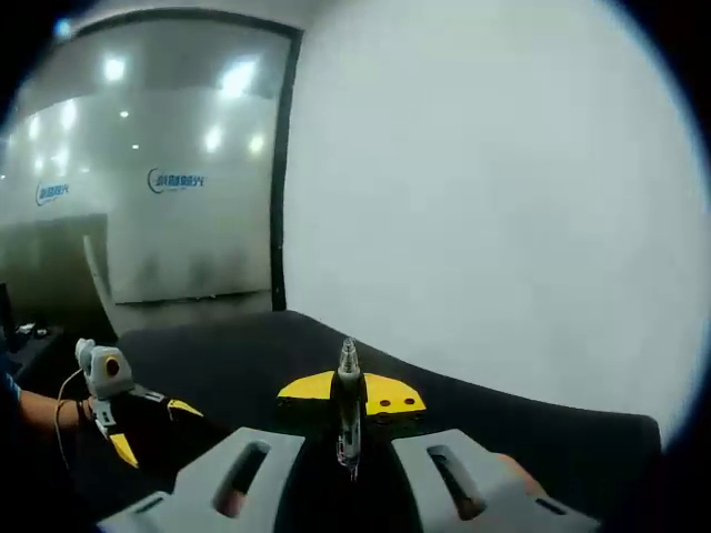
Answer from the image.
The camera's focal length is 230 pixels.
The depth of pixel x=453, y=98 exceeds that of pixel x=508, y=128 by 3 inches.
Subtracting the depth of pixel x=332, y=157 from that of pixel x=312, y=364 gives -7 inches.
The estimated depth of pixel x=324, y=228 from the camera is 29 inches.
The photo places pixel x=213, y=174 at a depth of 31 inches.
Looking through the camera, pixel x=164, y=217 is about 26 inches away.
